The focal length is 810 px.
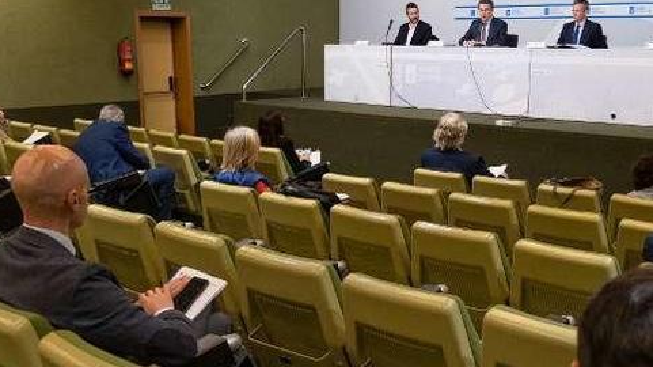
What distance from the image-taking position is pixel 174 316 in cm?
229

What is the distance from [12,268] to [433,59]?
266 inches

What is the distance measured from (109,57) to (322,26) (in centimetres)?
359

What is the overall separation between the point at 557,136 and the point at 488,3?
234 cm

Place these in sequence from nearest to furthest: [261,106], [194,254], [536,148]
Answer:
[194,254]
[536,148]
[261,106]

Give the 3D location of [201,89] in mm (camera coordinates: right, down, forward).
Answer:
(-1767, -1335, 11649)

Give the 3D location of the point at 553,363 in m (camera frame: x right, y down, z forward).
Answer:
(0.50, 0.40, 1.75)

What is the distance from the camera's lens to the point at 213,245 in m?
2.87

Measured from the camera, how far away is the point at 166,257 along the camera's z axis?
316 cm

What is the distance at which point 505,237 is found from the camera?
3.93 metres

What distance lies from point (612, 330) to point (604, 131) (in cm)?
613

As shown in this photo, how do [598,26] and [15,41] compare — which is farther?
[15,41]

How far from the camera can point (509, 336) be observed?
5.96ft

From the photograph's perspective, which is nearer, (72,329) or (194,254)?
(72,329)

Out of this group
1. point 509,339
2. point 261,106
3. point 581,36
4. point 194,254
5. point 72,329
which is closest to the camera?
point 509,339

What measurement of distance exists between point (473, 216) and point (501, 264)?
103cm

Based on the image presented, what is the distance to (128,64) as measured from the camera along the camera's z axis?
1079 centimetres

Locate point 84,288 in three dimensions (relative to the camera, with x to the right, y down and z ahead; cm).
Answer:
(-64, 28, 218)

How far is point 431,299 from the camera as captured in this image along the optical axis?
207 centimetres

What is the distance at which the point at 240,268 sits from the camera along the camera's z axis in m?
2.68

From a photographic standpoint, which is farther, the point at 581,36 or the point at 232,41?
the point at 232,41

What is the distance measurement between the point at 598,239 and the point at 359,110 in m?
5.35

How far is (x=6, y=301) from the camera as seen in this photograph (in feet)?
7.34
